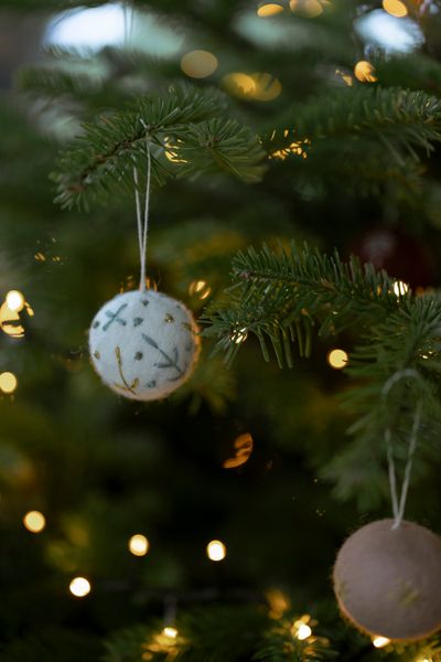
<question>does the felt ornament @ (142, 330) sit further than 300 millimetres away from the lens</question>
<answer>yes</answer>
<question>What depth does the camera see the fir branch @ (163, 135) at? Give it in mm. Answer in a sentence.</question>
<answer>In camera coordinates, the fir branch @ (163, 135) has a depth of 622 millimetres.</answer>
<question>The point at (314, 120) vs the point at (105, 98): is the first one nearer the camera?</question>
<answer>yes</answer>
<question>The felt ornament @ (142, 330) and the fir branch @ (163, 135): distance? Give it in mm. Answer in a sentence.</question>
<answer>From the felt ornament @ (142, 330) to the fir branch @ (163, 135) it is 109 millimetres.</answer>
